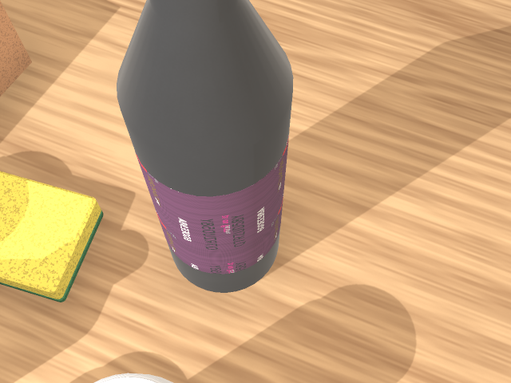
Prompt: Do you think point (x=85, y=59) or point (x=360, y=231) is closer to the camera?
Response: Point (x=360, y=231).

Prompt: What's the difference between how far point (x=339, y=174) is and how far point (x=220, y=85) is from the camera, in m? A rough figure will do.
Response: 0.23 m.

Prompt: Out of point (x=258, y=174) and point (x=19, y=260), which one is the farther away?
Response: Point (x=19, y=260).

